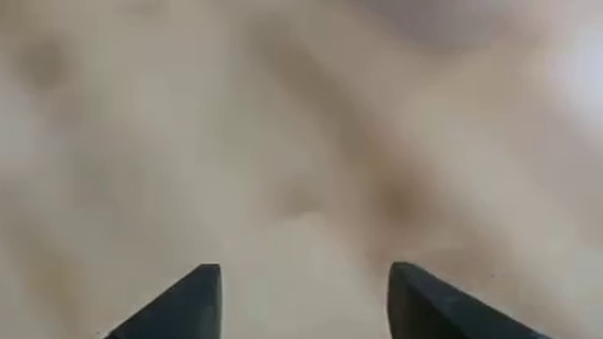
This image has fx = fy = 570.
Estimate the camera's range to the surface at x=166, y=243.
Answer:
approximately 267 mm
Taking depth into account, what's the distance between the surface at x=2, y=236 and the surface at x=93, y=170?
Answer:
approximately 55 mm
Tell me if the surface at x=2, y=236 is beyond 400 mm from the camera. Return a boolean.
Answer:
false
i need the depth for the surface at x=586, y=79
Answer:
approximately 293 mm
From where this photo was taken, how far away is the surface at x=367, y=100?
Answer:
approximately 293 mm
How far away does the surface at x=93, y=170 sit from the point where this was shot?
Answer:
approximately 283 mm
